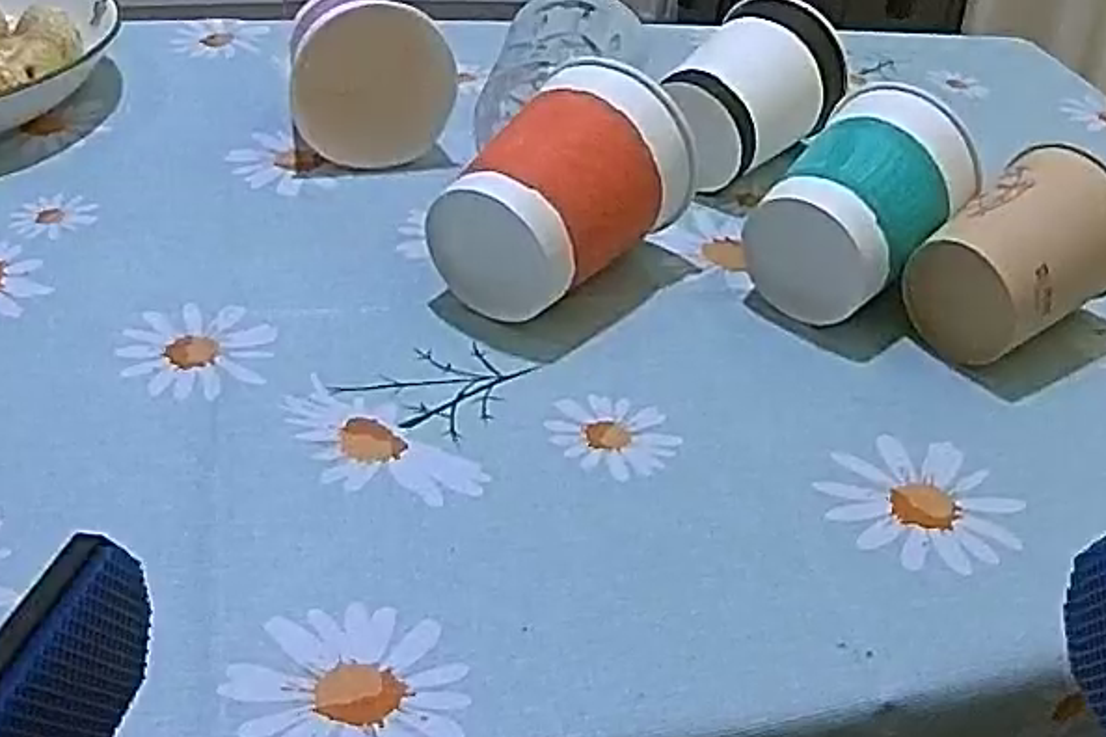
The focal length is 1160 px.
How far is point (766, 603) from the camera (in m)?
0.31
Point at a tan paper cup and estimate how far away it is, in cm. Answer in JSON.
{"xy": [1021, 254], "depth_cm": 40.3}
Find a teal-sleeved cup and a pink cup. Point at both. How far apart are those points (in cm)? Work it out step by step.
Teal-sleeved cup: pixel (863, 203), depth ~ 41.6 cm
Pink cup: pixel (373, 77), depth ~ 48.8 cm
Offset across the image ~ 20.3 cm
Depth offset = 48.8 - 41.6 = 7.2 cm
Straight-line distance = sqrt(offset across the image**2 + depth offset**2) = sqrt(20.3**2 + 7.2**2) = 21.5 cm
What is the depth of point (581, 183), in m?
0.41
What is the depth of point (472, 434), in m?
0.36
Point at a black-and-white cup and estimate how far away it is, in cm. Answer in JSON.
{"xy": [760, 92], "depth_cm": 50.8}
